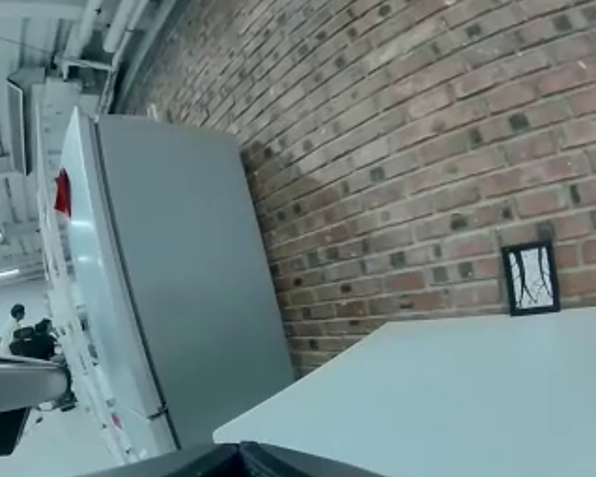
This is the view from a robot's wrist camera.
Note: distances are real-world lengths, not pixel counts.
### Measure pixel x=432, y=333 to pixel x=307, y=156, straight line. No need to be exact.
642 mm

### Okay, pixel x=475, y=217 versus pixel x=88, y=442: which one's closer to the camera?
pixel x=475, y=217

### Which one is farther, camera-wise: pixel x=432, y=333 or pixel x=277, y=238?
pixel x=277, y=238

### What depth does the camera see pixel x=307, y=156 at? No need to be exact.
940 mm

